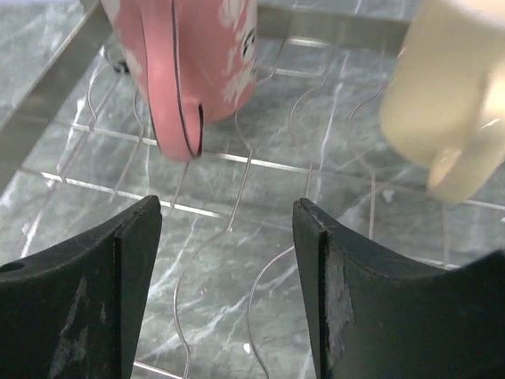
direction to move the dish rack @ (76, 156) to reach the patterned pink cup, left or right: right
Compared with the dish rack @ (76, 156), the patterned pink cup is, in distance from the camera, closer.
